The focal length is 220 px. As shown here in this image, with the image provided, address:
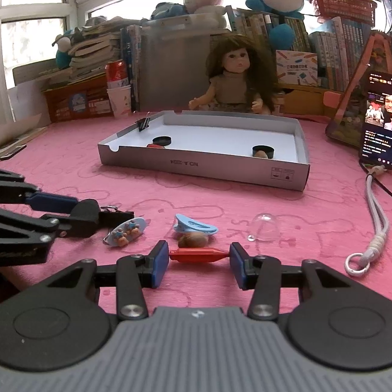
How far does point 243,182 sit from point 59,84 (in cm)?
82.7

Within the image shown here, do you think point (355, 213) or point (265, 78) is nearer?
point (355, 213)

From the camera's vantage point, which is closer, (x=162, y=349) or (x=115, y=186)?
(x=162, y=349)

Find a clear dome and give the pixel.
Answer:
(264, 231)

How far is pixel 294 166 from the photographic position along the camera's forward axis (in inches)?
9.26

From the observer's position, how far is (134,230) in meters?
0.196

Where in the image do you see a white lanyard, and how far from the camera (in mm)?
(376, 223), 181 mm

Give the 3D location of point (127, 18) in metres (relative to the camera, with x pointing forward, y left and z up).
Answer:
(0.530, 0.222, 0.566)

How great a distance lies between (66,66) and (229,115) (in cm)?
67.4

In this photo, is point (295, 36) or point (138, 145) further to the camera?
point (295, 36)

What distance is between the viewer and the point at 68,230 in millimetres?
165

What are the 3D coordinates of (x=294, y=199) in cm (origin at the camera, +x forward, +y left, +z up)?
(23.7, -11.1, -0.5)

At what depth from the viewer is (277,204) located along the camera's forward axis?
0.233m

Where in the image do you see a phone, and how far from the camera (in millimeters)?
[383, 121], 266 millimeters

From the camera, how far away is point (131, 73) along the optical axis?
2.030 ft

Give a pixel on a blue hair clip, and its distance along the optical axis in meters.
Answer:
[194,226], 0.193 meters

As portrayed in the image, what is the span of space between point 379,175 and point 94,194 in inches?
16.63

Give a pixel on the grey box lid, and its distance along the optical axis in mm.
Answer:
[201, 166], 278 mm

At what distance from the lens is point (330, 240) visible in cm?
17.9

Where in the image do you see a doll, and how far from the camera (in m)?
(234, 81), 0.495 m

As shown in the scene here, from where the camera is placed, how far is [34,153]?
451 mm

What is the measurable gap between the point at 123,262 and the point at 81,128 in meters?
0.632

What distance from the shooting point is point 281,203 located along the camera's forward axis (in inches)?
9.14
